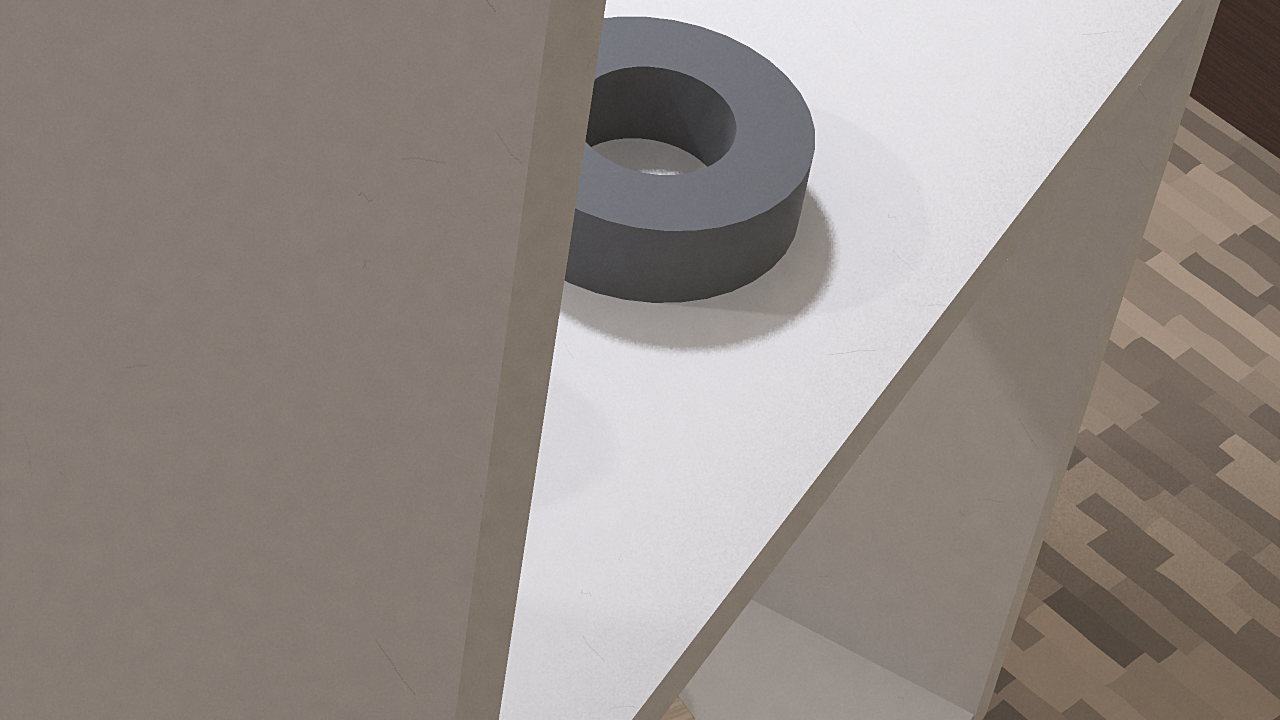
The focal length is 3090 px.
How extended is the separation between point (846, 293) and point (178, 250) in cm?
22.9

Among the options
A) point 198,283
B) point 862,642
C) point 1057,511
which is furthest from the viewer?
point 1057,511

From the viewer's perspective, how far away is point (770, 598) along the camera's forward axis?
2.993 ft

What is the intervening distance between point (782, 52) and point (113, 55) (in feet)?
0.950

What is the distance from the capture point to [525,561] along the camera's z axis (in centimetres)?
54.4

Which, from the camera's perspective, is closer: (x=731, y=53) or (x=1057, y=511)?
(x=731, y=53)

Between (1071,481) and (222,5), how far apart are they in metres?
0.655

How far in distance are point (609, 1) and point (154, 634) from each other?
244mm

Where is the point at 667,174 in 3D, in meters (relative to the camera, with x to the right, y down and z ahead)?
(0.006, -0.037, 0.621)

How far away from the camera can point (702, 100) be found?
2.019ft

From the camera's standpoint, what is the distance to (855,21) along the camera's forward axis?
66.3cm

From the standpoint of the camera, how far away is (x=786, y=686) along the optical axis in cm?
89.5

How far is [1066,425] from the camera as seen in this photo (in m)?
0.811

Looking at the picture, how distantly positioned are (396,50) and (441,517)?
0.240 feet

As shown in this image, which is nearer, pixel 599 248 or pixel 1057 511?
pixel 599 248

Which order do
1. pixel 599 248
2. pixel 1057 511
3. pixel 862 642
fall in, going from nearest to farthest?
pixel 599 248 → pixel 862 642 → pixel 1057 511

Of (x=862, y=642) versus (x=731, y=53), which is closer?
(x=731, y=53)

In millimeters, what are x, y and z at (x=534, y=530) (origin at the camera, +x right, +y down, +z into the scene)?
(-19, 30, 549)

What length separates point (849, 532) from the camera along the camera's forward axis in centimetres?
87.8

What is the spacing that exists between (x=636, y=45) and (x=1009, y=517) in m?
0.267

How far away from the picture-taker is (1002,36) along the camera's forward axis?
2.184 feet

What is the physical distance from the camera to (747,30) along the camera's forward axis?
65.6 cm

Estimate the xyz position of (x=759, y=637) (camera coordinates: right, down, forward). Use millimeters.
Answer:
(35, 81, 907)
